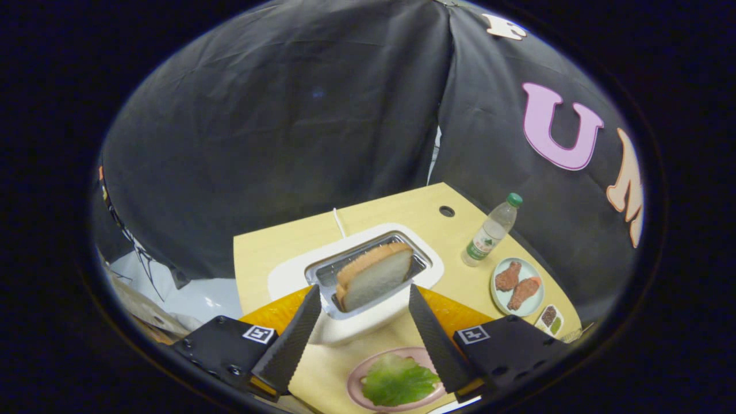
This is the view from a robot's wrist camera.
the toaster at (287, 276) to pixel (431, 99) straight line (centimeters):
82
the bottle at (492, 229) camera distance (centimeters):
35
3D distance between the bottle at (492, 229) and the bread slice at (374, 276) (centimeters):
31
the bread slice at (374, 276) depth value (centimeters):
18
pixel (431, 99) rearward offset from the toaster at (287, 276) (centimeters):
42
